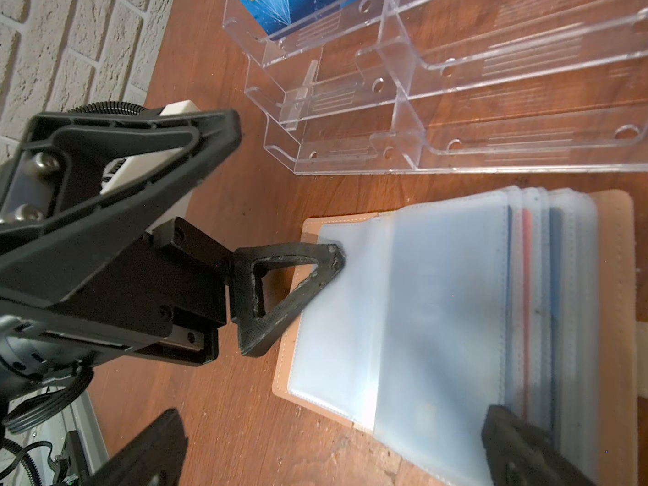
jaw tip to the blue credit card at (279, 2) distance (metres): 0.186
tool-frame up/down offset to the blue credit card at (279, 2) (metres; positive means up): 0.124
